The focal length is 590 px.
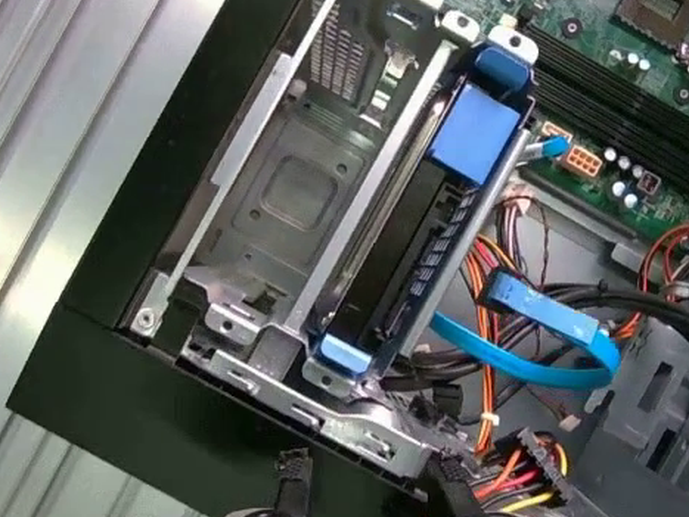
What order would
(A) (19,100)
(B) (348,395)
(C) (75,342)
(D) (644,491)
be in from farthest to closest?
(A) (19,100) > (D) (644,491) > (B) (348,395) > (C) (75,342)

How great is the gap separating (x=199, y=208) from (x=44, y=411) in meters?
0.07

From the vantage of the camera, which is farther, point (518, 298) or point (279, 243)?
point (279, 243)

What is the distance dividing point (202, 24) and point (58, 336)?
0.772 feet

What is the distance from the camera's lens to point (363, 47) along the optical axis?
0.780ft

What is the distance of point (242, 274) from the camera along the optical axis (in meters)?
0.32

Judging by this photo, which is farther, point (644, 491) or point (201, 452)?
point (644, 491)

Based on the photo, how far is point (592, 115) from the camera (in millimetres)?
327

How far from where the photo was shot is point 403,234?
19.2 centimetres

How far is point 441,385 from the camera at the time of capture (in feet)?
0.92

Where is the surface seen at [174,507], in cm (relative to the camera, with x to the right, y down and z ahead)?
(-10.0, 14.6, 33.6)

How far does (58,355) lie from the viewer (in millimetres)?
164

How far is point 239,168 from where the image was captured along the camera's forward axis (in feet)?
0.57

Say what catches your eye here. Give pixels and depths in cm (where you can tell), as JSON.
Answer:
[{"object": "disk", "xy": [437, 233], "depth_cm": 19.1}, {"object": "metal drive cage", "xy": [295, 198], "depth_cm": 33.7}, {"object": "thin blue cable", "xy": [559, 376]}]

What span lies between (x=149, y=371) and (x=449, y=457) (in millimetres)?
86

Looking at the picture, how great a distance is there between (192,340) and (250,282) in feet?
0.38

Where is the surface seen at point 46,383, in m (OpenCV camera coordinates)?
(-0.086, 0.036, 0.164)

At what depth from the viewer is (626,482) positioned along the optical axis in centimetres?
29.2
